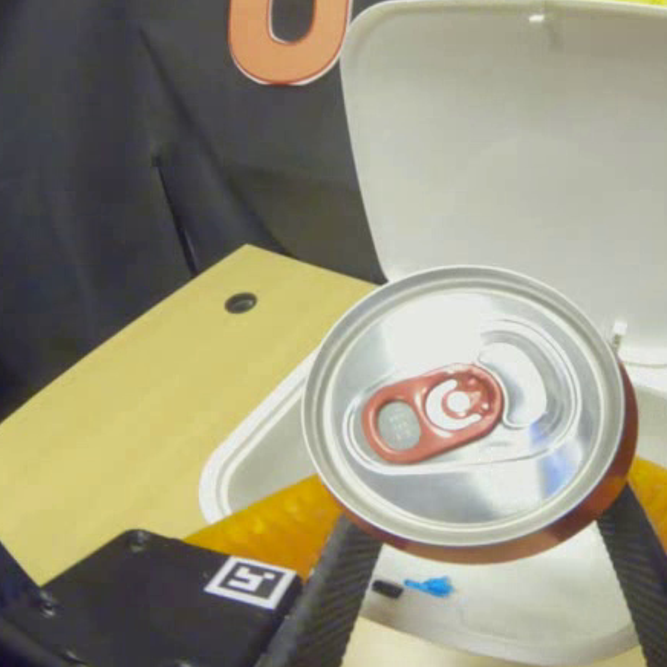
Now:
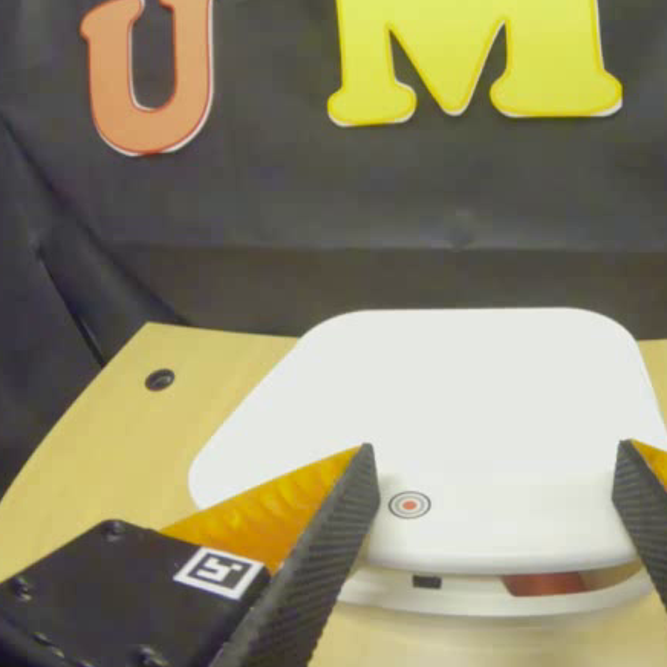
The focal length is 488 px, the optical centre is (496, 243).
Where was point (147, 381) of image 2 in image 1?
[228, 302]
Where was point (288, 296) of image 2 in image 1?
hidden
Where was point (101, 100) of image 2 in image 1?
[239, 27]
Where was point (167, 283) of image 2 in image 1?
[275, 211]
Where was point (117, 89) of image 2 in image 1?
[255, 19]
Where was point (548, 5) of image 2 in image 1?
out of view
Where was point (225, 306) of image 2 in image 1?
[328, 245]
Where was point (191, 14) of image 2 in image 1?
out of view
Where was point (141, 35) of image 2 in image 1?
out of view
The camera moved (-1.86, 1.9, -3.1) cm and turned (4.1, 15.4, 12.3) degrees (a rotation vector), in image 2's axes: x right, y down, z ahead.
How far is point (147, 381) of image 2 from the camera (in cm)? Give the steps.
Same point in image 1: (228, 302)
Lens distortion: too large to triangulate
Depth by eye ~ 57.2 cm
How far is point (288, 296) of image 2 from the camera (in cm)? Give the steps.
Same point in image 1: hidden, so can't triangulate
Depth by eye ~ 65.8 cm
